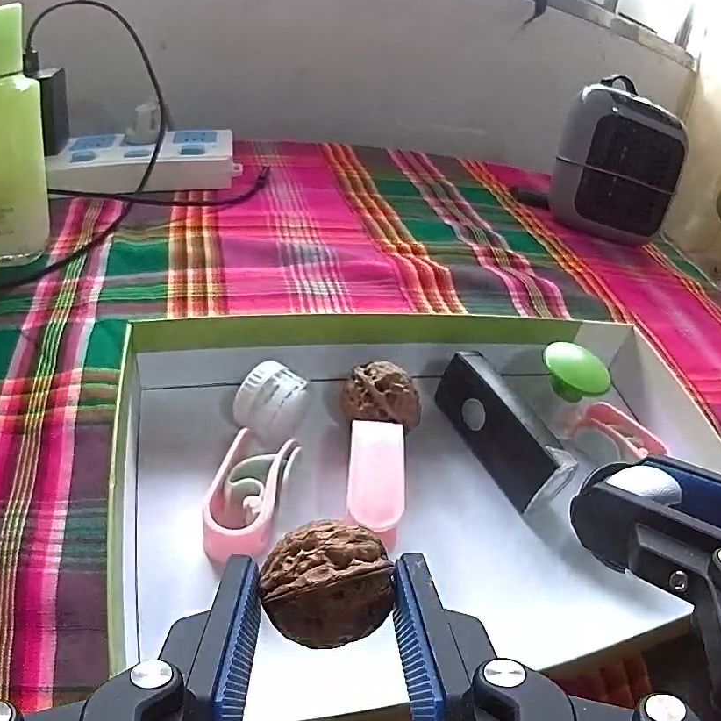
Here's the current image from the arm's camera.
Prompt: In relation to the pink case at x=378, y=482, is the power strip right or left in the image?
Response: left

Prompt: To get to the small grey heater, must the white tray at x=501, y=610 move right or left in the picture?
Response: right

Prompt: In relation to the black bar, is the pink case at x=378, y=482 right or left in the image?
Response: left

Prompt: On the screen, to get to the white cap at x=270, y=392, which vertical direction does the brown walnut need to take?
Response: up

Prompt: Relative to the small grey heater, which way is the green bottle in the photo: right or left?
Response: left

Prompt: Relative to the black bar, is the brown walnut on the left or the right in the image?
Response: left

Prompt: Which is it for the brown walnut to reach the small grey heater: farther from the camera, or closer to it?
Response: farther

